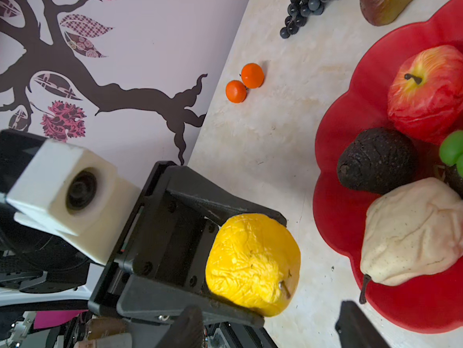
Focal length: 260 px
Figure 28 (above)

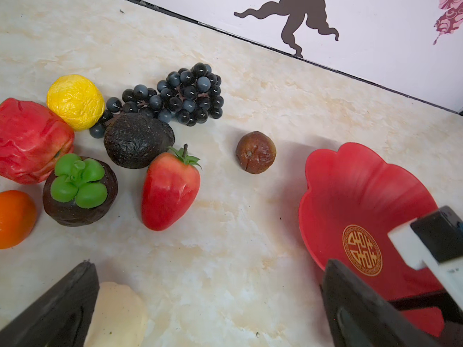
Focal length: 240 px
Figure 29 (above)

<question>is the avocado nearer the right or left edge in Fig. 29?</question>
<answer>left</answer>
